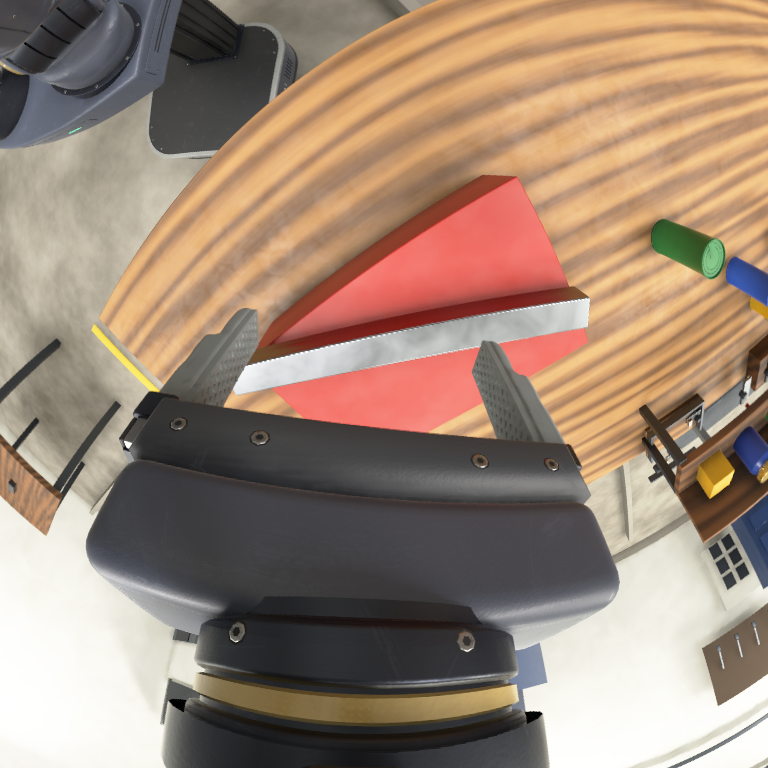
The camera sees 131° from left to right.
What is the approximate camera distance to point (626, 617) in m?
2.55

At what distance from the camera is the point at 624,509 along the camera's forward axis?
2.42m

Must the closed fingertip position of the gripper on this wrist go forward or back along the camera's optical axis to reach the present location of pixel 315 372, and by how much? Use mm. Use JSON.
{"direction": "forward", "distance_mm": 179}

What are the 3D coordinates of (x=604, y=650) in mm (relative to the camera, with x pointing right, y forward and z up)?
(2590, 2426, -3130)

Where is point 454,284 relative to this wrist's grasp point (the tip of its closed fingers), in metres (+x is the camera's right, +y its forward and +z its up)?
(0.079, 0.162, 0.080)

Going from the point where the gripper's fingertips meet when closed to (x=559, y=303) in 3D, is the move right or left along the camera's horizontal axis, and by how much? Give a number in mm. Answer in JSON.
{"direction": "right", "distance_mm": 182}

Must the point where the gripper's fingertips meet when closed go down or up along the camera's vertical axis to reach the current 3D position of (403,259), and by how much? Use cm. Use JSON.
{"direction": "up", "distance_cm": 10.0}

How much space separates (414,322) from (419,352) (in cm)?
3.0

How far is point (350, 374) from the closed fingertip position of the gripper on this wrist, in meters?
0.23

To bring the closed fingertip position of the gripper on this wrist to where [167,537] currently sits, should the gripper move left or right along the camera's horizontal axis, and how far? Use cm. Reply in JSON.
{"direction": "left", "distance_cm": 3.0}

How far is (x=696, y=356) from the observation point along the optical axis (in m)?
0.51

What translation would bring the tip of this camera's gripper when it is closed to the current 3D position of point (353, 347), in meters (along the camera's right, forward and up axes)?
(-0.023, 0.163, 0.014)

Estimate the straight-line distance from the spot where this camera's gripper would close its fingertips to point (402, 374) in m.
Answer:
0.23

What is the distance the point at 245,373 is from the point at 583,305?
14.34 inches

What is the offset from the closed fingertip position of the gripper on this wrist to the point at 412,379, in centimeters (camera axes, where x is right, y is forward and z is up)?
(4.1, 22.9, -1.6)

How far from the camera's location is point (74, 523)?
88.33 inches

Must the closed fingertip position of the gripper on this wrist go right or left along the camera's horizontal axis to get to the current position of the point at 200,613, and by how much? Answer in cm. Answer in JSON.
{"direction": "left", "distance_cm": 2.4}

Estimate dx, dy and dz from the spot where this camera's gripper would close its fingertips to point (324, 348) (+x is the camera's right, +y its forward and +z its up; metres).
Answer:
(-0.051, 0.163, 0.014)

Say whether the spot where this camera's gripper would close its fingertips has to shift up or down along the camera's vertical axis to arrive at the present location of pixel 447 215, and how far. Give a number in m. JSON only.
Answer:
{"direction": "up", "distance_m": 0.139}
